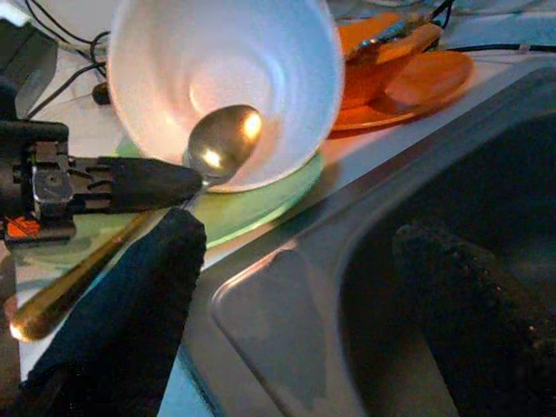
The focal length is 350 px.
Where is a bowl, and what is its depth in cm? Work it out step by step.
Position in the image: (260, 69)
Edges: (111, 95), (341, 95)
Size in the image = 341 - 111 = 230 px
Physical size ~ 16.5 cm
Distance from the camera = focal length * physical size / size in the image = 350 * 16.5 / 230 = 25.1 cm
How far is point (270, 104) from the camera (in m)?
0.273
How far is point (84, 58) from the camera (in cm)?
65.1
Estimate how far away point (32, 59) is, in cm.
16.4
